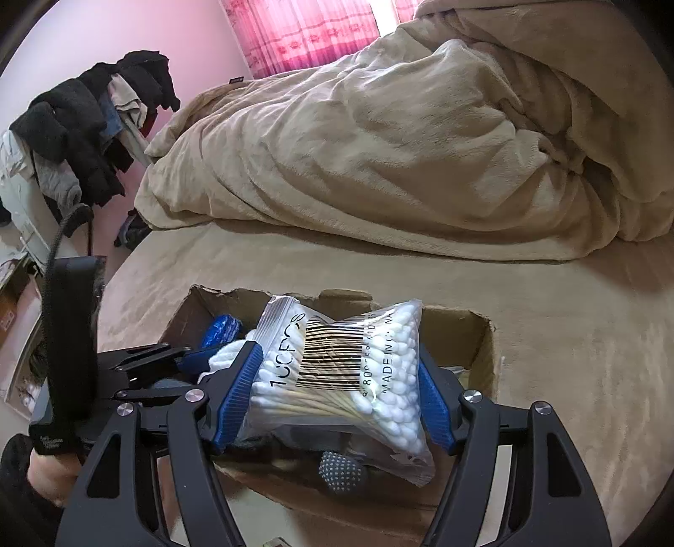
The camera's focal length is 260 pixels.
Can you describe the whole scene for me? A hand-held gripper with blue pads holds a clear bag of cotton swabs above an open cardboard box on a bed. A thick tan blanket is heaped behind the box. In the background there are pink curtains and a pile of dark and light clothes against a pale pink wall.
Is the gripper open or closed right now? Partly open, gripping a bag
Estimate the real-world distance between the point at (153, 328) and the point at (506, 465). 43.3 centimetres.
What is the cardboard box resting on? The cardboard box is resting on the beige-covered bed.
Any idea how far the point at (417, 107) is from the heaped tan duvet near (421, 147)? 4.0 centimetres.
